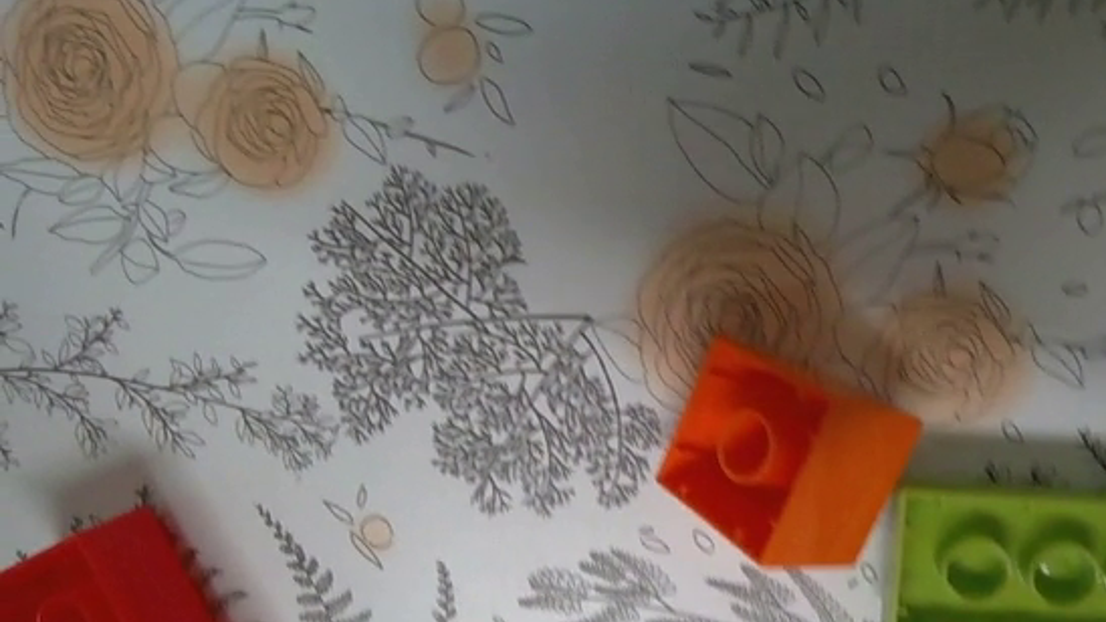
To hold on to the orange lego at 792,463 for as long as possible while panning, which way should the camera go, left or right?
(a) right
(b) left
a
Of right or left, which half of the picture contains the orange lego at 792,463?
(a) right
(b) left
a
